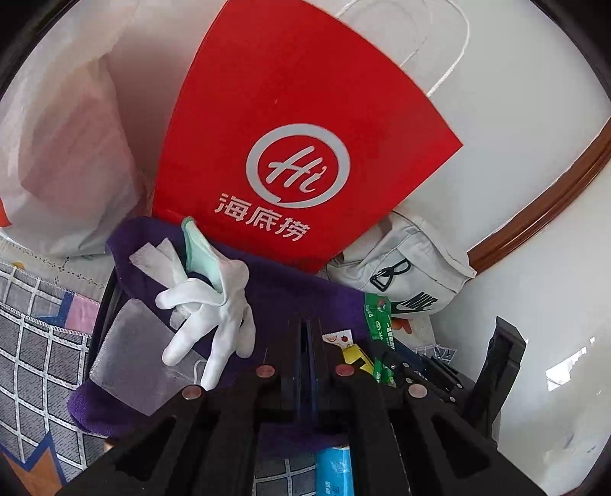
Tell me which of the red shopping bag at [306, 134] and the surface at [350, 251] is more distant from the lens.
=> The surface at [350, 251] is farther.
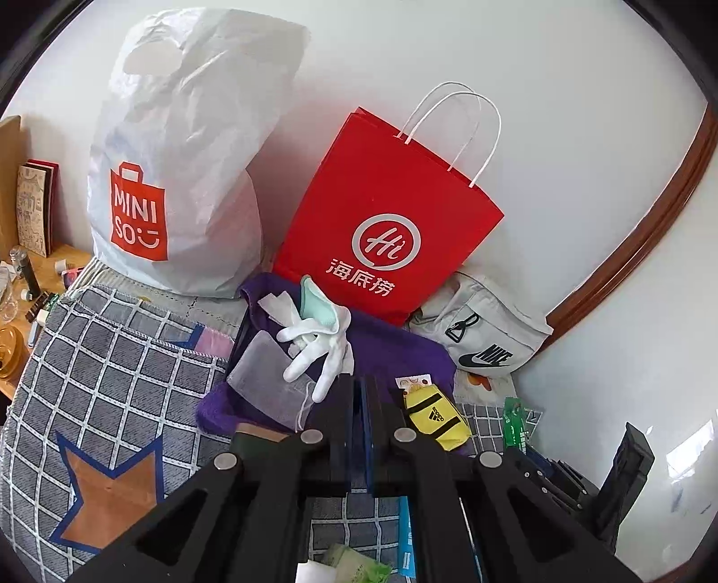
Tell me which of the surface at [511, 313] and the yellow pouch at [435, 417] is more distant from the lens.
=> The surface at [511, 313] is farther.
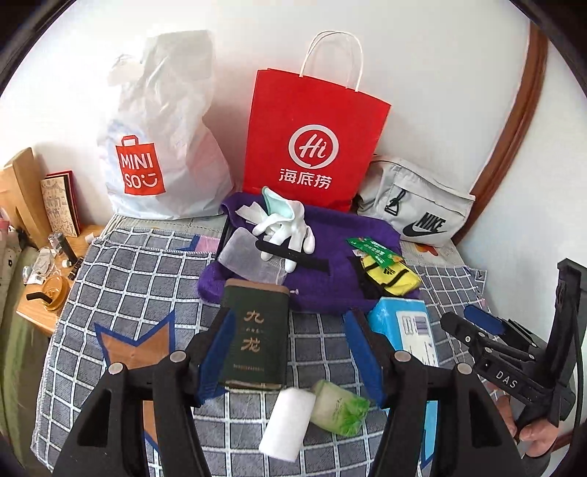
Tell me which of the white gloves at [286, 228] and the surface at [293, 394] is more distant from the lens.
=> The white gloves at [286, 228] is farther.
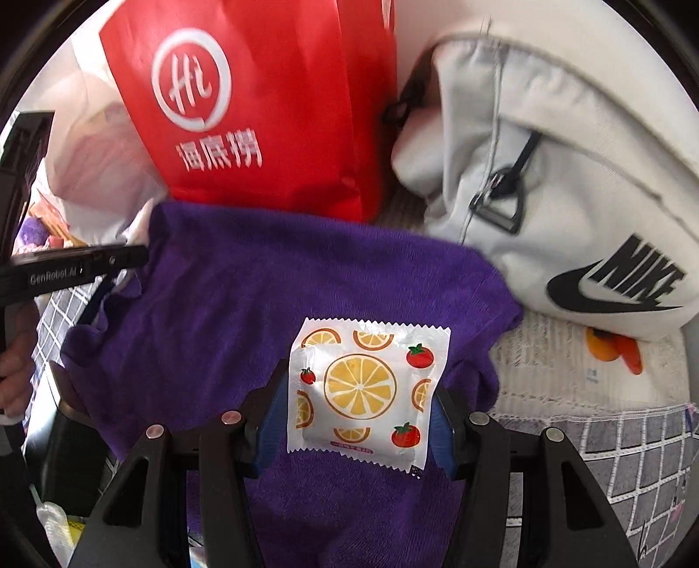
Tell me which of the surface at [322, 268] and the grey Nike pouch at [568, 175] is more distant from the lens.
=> The surface at [322, 268] is farther.
